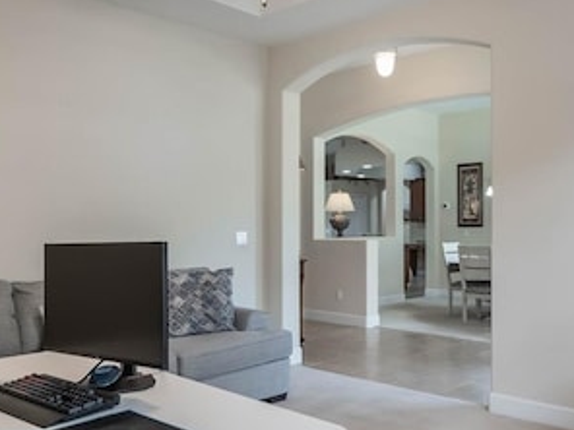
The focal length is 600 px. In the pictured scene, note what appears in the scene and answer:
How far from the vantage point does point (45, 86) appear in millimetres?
4238

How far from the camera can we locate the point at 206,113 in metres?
5.10

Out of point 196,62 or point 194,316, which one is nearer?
point 194,316

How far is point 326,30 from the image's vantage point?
496 centimetres

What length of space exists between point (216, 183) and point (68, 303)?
3.04m

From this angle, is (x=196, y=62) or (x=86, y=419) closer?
(x=86, y=419)

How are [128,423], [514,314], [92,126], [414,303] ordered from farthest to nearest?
[414,303] → [92,126] → [514,314] → [128,423]

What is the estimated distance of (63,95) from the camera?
431 cm

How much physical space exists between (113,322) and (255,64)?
386cm

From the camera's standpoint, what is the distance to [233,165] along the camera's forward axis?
17.2 feet

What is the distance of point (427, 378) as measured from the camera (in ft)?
15.3

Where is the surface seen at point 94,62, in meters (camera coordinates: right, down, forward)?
(-1.33, -1.07, 4.47)

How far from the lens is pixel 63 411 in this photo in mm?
1740

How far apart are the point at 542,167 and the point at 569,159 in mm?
178

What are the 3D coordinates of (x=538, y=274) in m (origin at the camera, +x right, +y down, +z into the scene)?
(1.58, 0.37, 3.59)

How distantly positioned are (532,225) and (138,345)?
265 centimetres

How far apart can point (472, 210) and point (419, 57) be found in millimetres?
4075

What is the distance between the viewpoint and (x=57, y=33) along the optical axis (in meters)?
4.29

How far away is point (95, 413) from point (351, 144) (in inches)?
418

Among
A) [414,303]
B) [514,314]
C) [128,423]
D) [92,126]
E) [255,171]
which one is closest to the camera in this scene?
[128,423]

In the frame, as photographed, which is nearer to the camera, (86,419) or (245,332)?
(86,419)

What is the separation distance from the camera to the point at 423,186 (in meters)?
11.0

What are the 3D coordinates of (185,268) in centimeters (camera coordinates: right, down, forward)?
(-77, 42, 484)
